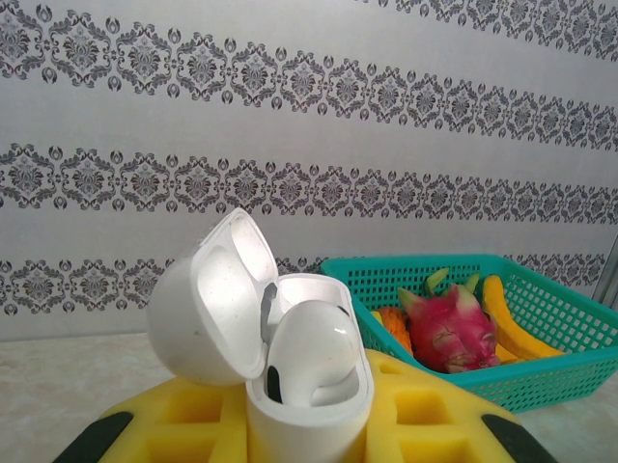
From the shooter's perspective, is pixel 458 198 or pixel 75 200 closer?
pixel 75 200

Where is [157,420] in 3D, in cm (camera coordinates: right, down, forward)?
(-2.4, 3.1, 6.2)

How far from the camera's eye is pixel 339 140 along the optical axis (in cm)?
50.3

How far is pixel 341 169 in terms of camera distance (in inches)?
20.38

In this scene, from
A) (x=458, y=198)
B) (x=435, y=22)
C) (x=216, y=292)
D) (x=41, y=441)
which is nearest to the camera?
(x=216, y=292)

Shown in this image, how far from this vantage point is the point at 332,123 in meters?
0.49

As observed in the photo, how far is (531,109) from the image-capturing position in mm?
580

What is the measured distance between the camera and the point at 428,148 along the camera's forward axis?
54.8 centimetres

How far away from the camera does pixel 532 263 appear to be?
699 millimetres

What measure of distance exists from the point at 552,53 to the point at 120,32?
0.59m

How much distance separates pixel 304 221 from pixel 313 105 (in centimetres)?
15.3

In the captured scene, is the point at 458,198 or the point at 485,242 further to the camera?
the point at 485,242

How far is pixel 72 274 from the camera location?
45.6 cm

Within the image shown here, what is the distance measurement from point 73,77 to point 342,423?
0.46 meters

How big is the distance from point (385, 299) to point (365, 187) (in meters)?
0.17

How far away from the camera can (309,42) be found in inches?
17.72

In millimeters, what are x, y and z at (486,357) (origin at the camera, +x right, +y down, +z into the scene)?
(205, 137, 420)

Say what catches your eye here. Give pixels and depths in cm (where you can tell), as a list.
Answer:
- basket [541, 381]
- white charging case [307, 418]: 5.7 cm
